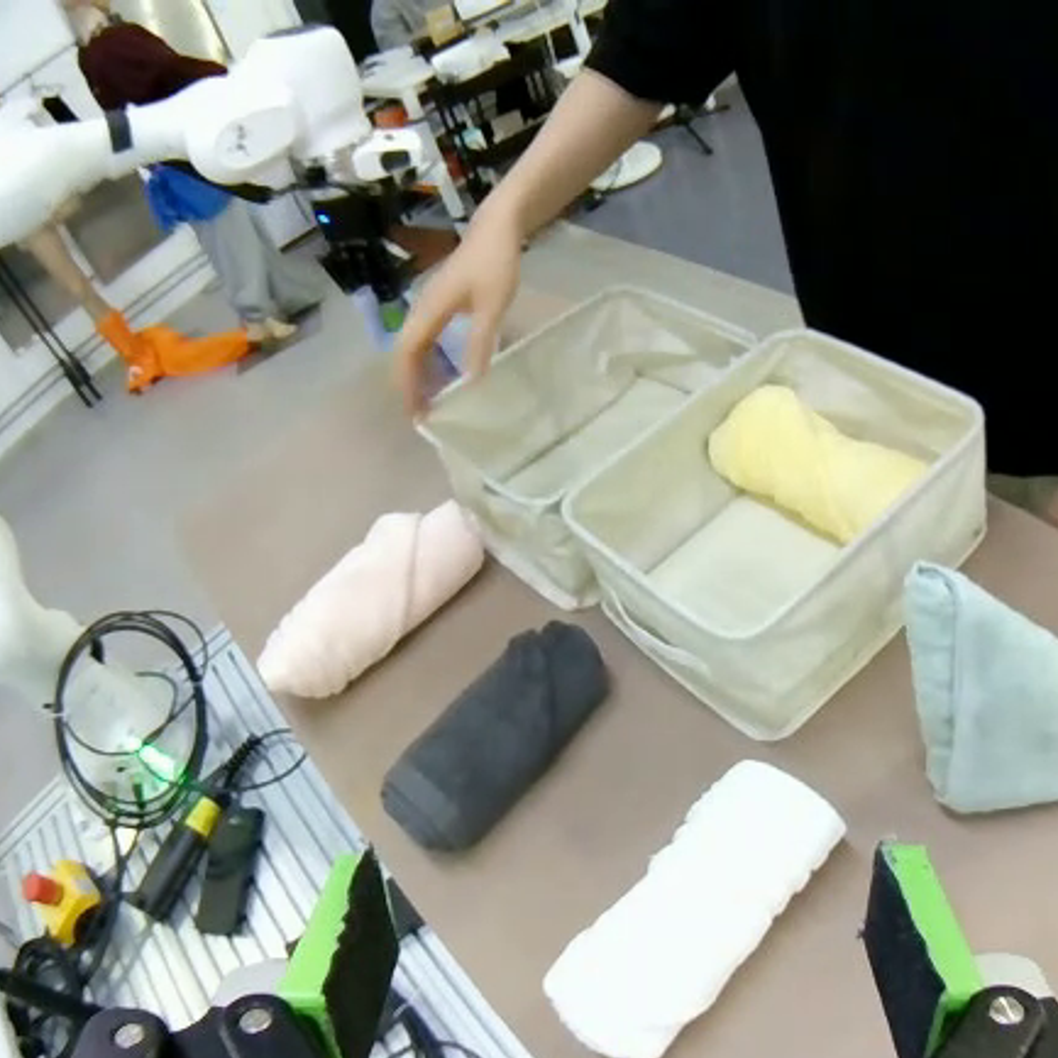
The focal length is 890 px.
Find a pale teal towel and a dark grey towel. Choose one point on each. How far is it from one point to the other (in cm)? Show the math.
Pale teal towel: at (1032, 722), depth ≈ 51.4 cm
Dark grey towel: at (509, 722), depth ≈ 65.9 cm
Difference in the image plane ≈ 34.3 cm
Depth difference = 65.9 - 51.4 = 14.5 cm
Distance = √(difference in the image plane² + depth difference²) = √(34.3² + 14.5²) = 37.2 cm
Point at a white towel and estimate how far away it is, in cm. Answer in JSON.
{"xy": [656, 959], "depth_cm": 51.5}
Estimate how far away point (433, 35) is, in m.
2.829
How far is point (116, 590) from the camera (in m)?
2.547
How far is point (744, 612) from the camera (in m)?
0.740
